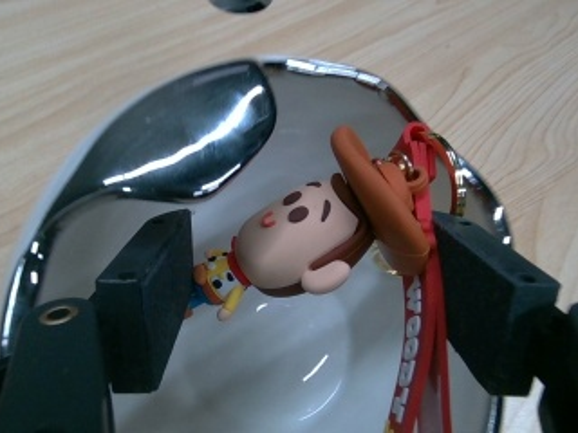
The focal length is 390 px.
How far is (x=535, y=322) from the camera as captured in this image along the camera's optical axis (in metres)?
0.069

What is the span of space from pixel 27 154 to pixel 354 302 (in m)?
0.186

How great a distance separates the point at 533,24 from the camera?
0.321 meters

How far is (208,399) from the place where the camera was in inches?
6.22

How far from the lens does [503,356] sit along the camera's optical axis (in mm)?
71

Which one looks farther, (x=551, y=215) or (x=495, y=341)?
(x=551, y=215)

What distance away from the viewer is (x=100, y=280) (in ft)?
0.211

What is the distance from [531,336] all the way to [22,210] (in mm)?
211

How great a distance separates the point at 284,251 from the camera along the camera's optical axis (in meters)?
0.086

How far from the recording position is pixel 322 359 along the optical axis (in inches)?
6.82

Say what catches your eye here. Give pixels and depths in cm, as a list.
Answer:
- cowboy keychain (309, 239): 8.6 cm
- steel bowl (156, 154): 7.1 cm

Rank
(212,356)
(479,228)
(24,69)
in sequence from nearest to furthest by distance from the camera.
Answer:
(479,228) < (212,356) < (24,69)

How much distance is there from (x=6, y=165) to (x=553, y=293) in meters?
0.236

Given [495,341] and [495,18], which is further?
[495,18]

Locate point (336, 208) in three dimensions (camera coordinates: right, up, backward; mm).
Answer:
(10, 2, -88)

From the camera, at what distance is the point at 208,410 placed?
0.156 meters

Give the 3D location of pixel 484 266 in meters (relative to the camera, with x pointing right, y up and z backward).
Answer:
(0.036, -0.009, -0.075)
